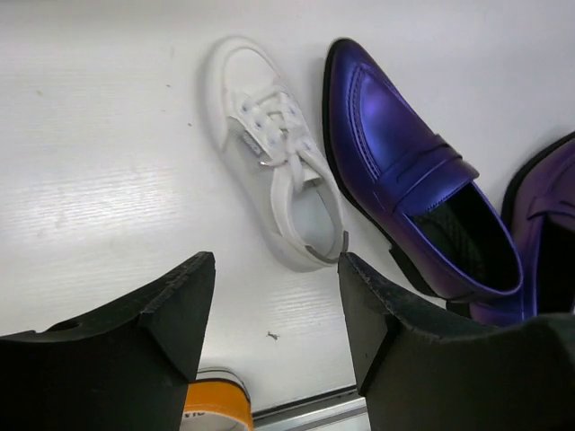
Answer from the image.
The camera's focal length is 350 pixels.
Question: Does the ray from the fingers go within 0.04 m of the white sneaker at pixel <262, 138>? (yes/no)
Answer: no

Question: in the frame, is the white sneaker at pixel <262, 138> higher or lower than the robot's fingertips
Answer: higher

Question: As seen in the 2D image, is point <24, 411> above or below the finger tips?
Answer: below

